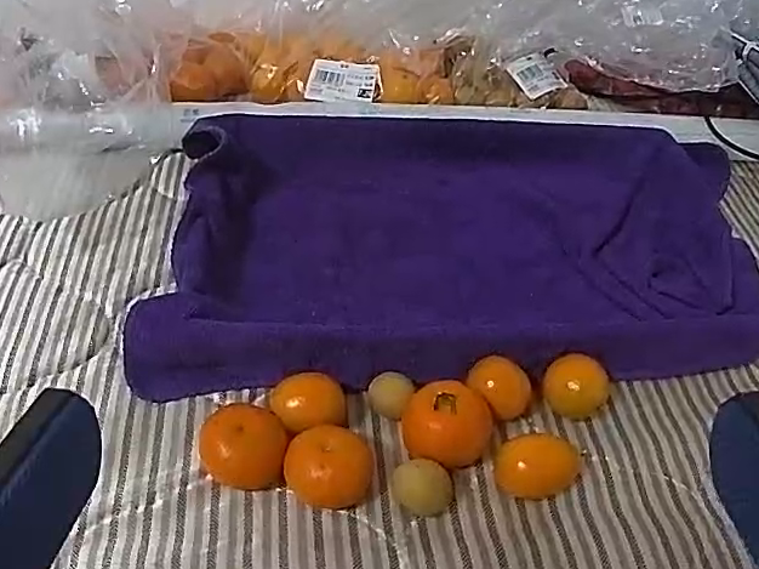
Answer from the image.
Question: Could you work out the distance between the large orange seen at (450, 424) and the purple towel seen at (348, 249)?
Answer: around 6.3 in

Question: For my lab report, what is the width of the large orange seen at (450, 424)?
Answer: around 1.6 in

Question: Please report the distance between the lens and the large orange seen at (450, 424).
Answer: around 12.9 in

